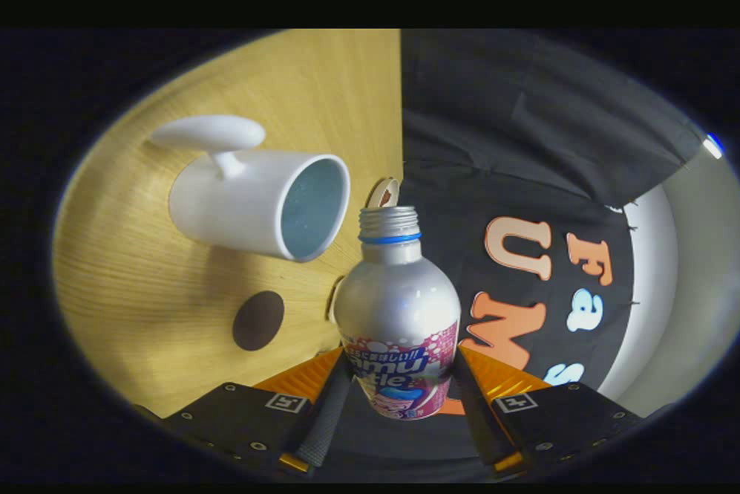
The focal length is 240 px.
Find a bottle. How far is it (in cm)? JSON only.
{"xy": [395, 298], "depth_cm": 10.1}
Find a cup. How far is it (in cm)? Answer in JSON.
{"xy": [257, 199], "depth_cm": 9.3}
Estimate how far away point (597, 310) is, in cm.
74.5
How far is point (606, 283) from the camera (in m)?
0.76
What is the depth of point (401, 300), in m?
0.10
